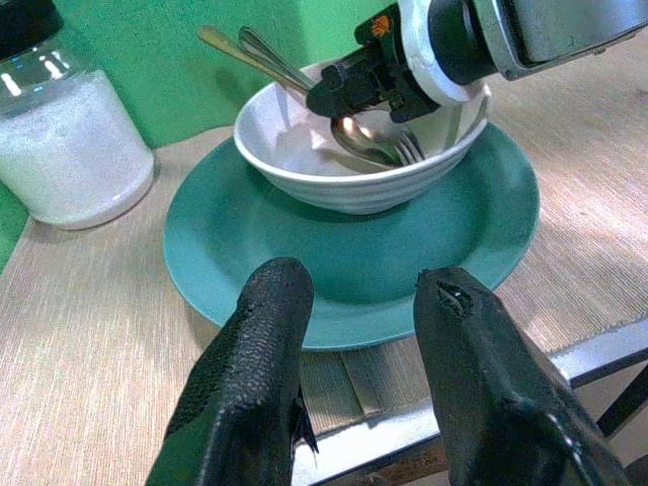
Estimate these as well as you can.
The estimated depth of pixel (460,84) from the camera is 19.3 centimetres.
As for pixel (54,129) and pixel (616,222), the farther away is pixel (54,129).
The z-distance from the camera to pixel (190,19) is 34.1 centimetres.
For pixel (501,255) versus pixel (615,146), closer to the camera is pixel (501,255).
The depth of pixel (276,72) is 29.3 centimetres.
